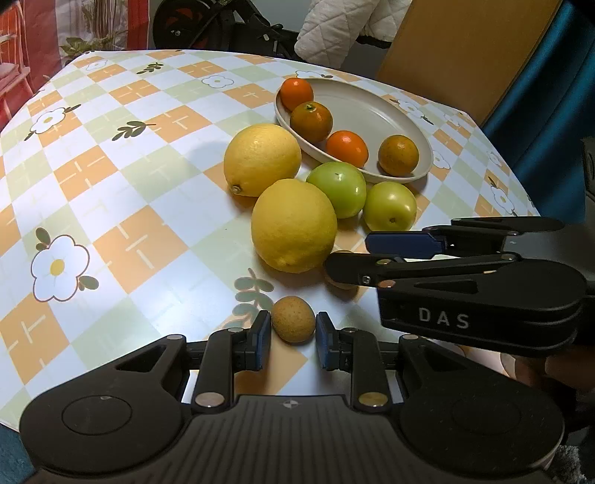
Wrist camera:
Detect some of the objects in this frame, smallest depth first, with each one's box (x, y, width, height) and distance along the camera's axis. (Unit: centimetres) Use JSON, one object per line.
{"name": "yellow lemon", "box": [251, 179, 86, 94], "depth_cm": 15.6}
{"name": "yellow lemon", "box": [223, 124, 78, 73], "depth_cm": 18.5}
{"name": "green round fruit", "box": [306, 162, 60, 57], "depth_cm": 20.2}
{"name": "green round fruit", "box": [363, 181, 54, 51], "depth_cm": 20.4}
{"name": "white plate", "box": [275, 78, 158, 105], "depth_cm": 33.5}

